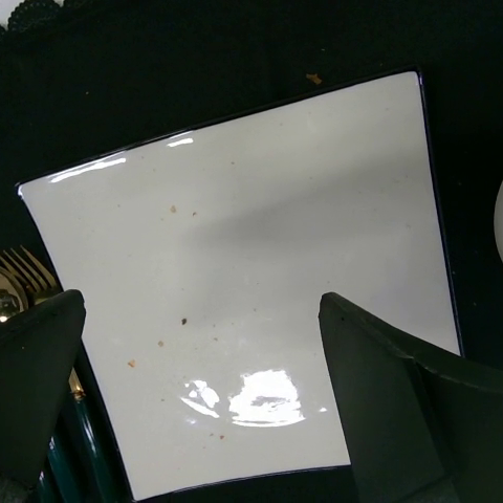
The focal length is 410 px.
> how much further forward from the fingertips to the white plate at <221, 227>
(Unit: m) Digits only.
0.073
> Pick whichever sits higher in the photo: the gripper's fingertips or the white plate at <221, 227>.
The white plate at <221, 227>
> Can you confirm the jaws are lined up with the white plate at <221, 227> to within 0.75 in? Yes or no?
No
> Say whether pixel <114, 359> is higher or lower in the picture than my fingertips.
Lower
